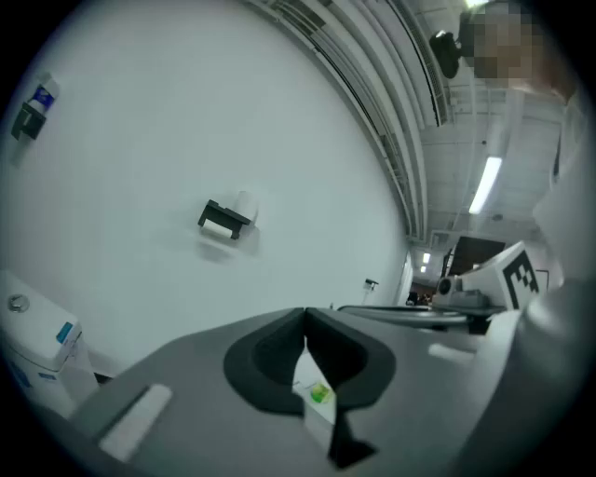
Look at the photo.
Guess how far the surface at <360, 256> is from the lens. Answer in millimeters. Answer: 1386mm
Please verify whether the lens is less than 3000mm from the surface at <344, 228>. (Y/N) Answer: Y
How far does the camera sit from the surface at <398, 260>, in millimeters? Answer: 2701mm
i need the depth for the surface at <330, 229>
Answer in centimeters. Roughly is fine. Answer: 99cm
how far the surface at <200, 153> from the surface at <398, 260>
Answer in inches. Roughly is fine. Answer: 138in
